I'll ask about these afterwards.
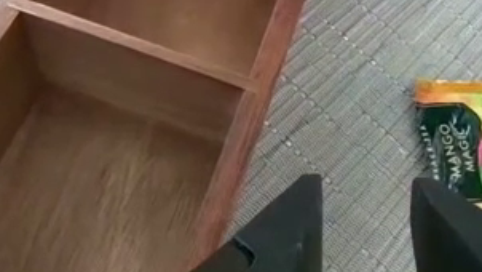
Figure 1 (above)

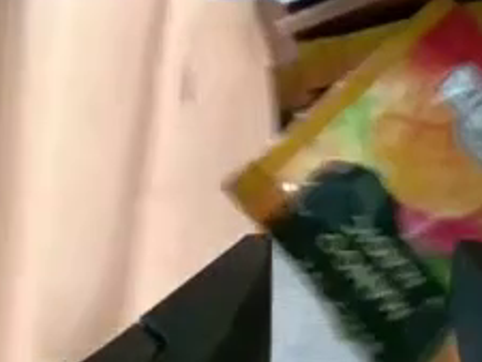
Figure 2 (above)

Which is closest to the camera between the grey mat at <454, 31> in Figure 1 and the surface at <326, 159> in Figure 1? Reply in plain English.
The surface at <326, 159> in Figure 1, by the look of it.
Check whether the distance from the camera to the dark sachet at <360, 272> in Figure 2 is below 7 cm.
no
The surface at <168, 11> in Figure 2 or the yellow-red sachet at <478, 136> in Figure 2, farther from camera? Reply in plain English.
My answer is the surface at <168, 11> in Figure 2.
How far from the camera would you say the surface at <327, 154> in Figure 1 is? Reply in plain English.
It's 19.2 cm away.
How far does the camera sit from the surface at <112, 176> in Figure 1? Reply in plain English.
17.7 cm, roughly.
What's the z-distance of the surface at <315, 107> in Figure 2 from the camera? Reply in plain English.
Around 13.8 cm.
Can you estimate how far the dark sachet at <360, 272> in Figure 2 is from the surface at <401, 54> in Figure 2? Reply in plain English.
Around 4.4 cm.
